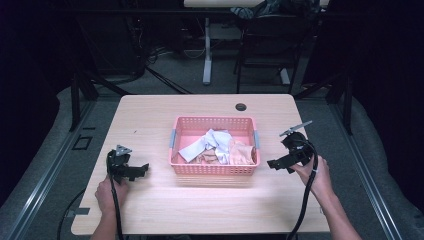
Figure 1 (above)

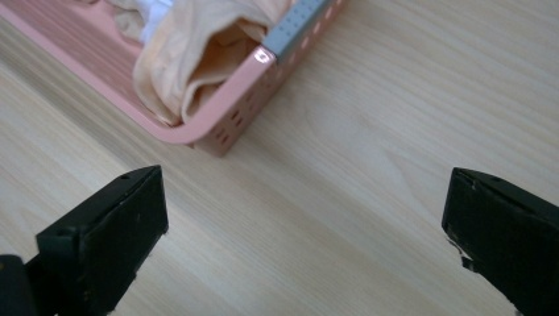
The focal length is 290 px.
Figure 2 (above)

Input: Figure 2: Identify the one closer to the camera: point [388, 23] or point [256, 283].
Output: point [256, 283]
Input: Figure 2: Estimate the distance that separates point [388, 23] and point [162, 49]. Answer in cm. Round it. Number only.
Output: 17
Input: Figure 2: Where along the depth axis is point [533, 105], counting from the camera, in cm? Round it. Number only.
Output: 21
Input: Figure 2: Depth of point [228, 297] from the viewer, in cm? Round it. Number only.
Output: 19
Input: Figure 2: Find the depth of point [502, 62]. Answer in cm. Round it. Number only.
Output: 22
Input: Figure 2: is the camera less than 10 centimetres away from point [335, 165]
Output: No
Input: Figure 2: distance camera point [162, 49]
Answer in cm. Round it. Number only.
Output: 19
